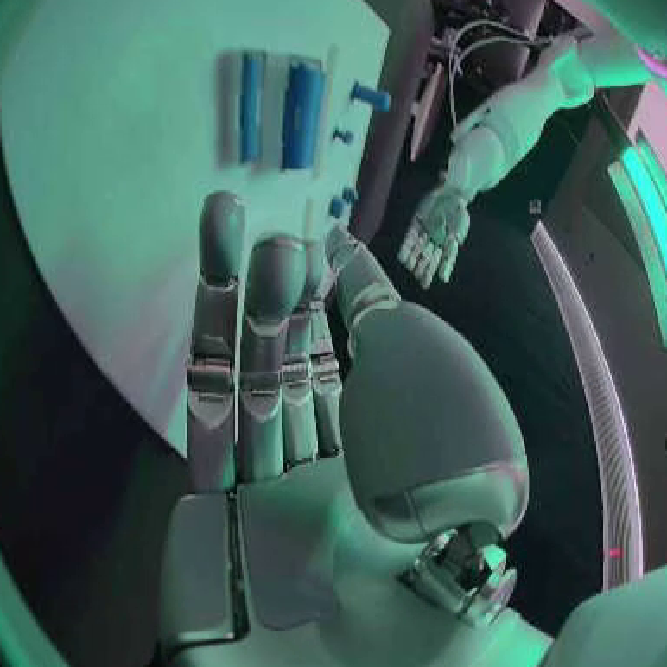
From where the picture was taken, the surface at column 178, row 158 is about 0.09 metres away.
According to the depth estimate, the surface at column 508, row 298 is 1.39 metres from the camera.
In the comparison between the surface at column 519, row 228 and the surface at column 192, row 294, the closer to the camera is the surface at column 192, row 294.
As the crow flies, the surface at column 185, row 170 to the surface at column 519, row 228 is 3.19 metres.
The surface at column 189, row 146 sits 0.09 metres from the camera.
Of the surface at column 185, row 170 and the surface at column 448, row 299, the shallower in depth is the surface at column 185, row 170.
